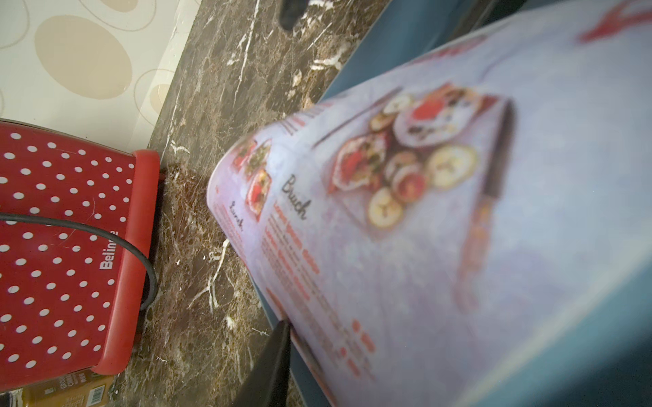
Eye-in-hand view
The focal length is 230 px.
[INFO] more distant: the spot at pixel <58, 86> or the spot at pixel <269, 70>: the spot at pixel <58, 86>
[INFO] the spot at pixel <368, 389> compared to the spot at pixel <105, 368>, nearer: the spot at pixel <368, 389>
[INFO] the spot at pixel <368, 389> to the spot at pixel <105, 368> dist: 36.4cm
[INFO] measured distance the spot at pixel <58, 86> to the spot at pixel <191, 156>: 25.0cm
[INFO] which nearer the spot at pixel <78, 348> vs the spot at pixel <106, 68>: the spot at pixel <78, 348>
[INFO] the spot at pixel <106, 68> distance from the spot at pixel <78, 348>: 38.8cm
